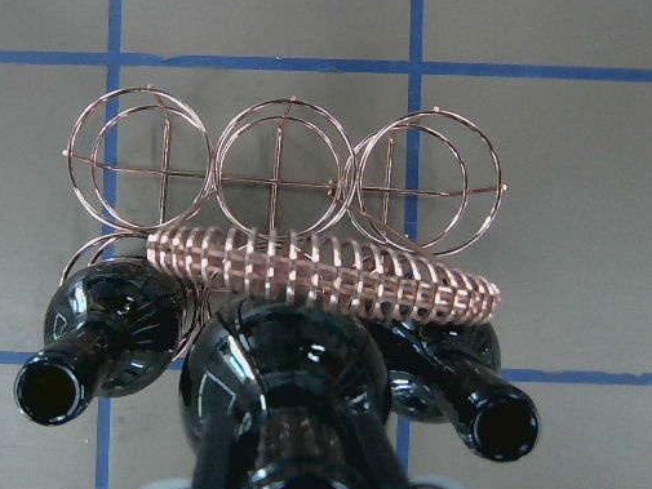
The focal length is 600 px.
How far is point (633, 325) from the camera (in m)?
0.47
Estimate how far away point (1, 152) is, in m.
0.47
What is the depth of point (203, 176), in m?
0.47
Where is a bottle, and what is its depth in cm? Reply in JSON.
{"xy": [111, 319], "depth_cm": 28.4}
